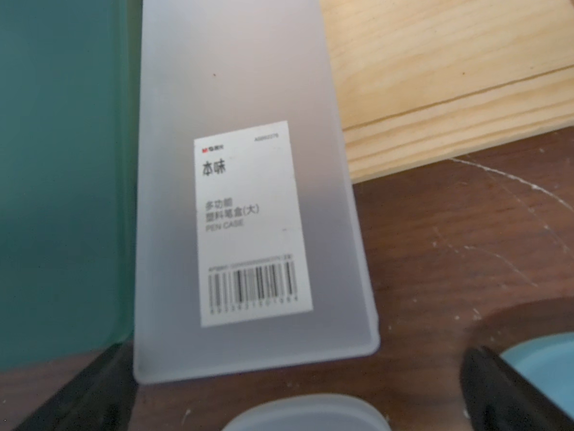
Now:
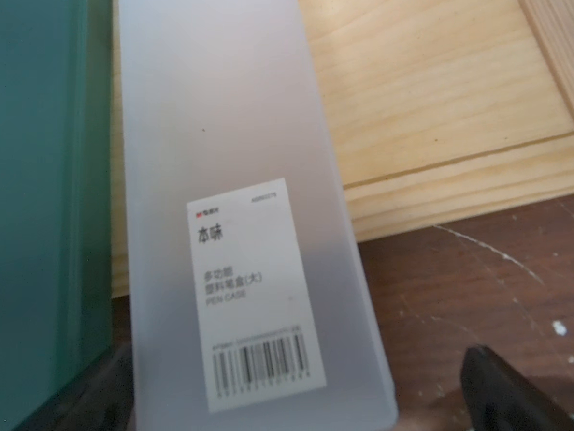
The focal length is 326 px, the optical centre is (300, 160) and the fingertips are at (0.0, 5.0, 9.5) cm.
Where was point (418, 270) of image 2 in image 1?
[449, 203]
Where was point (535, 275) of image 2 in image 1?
[565, 203]
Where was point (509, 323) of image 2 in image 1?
[541, 249]
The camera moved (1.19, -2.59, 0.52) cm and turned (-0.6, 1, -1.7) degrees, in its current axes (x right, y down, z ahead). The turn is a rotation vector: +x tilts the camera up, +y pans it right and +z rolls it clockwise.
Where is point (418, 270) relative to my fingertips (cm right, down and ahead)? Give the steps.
Same point in image 1: (449, 203)
Lens distortion: small
Without the rotation = (449, 203) rotated by (0.6, -1, 1.7) degrees = (441, 203)
Disparity in y = 203 - 270 = -67 px
Pixels from centre = 203 - 160 = 43 px
Depth = (focal length * move down - pixels from centre * move ahead) / disparity = (326 * (-2.59) - 43 * 0.52) / (-67) = (-844.34 - 22.36) / (-67) = -866.7 / (-67) = 12.9 cm
Right of the camera ≈ 4.7 cm
Down from the camera ≈ 4.0 cm
From the fingertips = (right, down, depth) - fingertips = (4.7, 4.0, 12.9) - (0.0, 5.0, 9.5) = (4.7, -1.0, 3.4) cm
Between the fingers? no
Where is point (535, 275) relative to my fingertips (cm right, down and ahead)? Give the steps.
Same point in image 1: (565, 203)
Lens distortion: small
Without the rotation = (565, 203) rotated by (0.6, -1, 1.7) degrees = (554, 207)
Disparity in y = 207 - 275 = -68 px
Pixels from centre = 207 - 160 = 47 px
Depth = (focal length * move down - pixels from centre * move ahead) / disparity = (326 * (-2.59) - 47 * 0.52) / (-68) = (-844.34 - 24.44) / (-68) = -868.78 / (-68) = 12.8 cm
Right of the camera ≈ 9.3 cm
Down from the camera ≈ 4.2 cm
From the fingertips = (right, down, depth) - fingertips = (9.3, 4.2, 12.8) - (0.0, 5.0, 9.5) = (9.3, -0.8, 3.3) cm
Between the fingers? no
